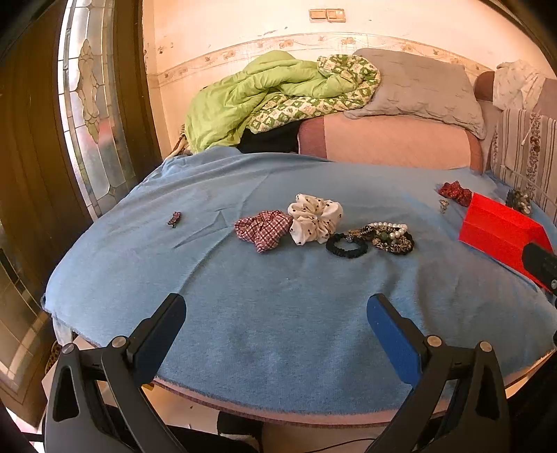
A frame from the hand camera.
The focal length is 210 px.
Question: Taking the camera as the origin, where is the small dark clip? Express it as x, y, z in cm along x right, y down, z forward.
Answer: (-20.2, -2.5, 38.9)

